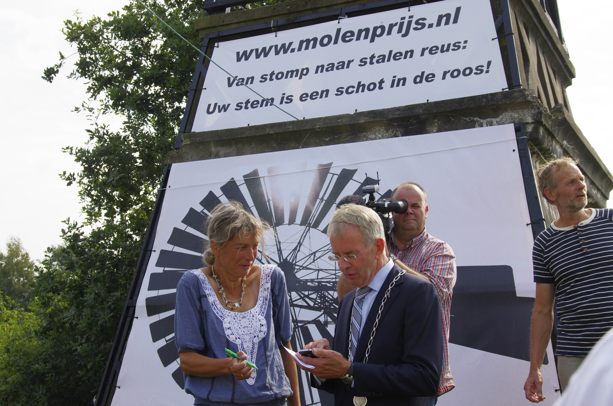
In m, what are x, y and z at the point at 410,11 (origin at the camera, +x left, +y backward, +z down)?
(-1.00, -4.34, -1.85)

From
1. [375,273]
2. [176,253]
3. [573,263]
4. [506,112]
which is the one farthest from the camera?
[176,253]

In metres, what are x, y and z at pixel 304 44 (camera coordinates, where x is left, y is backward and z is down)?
(0.03, -4.71, -1.66)

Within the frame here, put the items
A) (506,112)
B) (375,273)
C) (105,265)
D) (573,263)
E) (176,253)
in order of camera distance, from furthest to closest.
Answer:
1. (105,265)
2. (176,253)
3. (506,112)
4. (573,263)
5. (375,273)

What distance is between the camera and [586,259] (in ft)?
7.27

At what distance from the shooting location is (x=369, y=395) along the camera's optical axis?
1542mm

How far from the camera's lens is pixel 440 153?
145 inches

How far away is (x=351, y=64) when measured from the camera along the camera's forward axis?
4395 mm

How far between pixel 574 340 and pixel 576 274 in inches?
12.5

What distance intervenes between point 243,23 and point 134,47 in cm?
345

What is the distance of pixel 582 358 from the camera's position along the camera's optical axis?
2.14 meters

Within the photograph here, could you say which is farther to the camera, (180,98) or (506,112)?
(180,98)

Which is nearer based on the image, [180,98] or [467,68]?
[467,68]

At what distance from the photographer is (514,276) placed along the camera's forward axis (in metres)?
3.15

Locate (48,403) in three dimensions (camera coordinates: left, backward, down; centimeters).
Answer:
(334, -582, 260)

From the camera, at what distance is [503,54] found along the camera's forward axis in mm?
3904

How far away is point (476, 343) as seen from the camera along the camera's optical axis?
310 centimetres

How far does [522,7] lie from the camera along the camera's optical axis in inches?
179

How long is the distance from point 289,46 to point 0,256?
28.8 m

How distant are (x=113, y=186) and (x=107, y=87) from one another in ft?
6.00

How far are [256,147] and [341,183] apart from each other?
1.02 metres

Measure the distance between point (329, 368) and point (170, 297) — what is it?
298 centimetres
